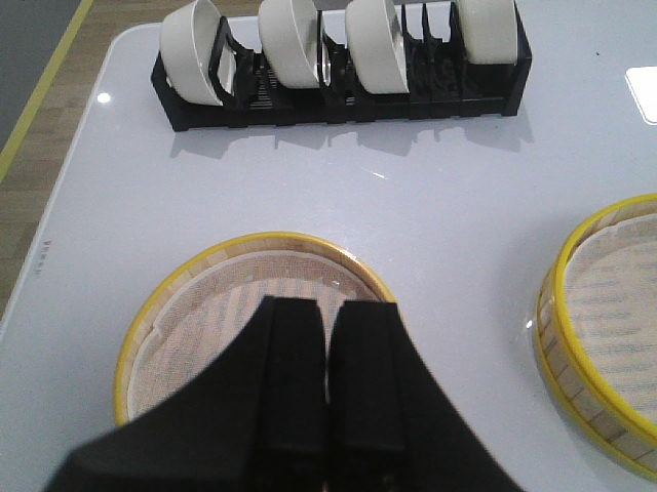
Range to the spot at pixel (517,396) (cm)? Leave out the unit. -> 39.7
Is it the case that the spot at pixel (170,384) is closer to the camera than the spot at pixel (283,407)? Reply YES or NO. -> NO
Tell me which of the spot at pixel (75,338) and the spot at pixel (39,123) sits nearer to the lens. -> spot at pixel (75,338)
Can you tell me which is farther away, the spot at pixel (307,112) or the spot at pixel (258,459)? -> spot at pixel (307,112)
Estimate how far the spot at pixel (517,396) lies from the spot at pixel (258,459) in the physical scene. I need it in cm. Leave out the unit. -> 37.6
Between the spot at pixel (75,338) and the spot at pixel (170,384), how far is it (cm)? Leave out the unit. -> 12.2
how far is it the spot at pixel (307,112) to the spot at pixel (39,123)
I need it in cm. Leave out the unit. -> 170.3
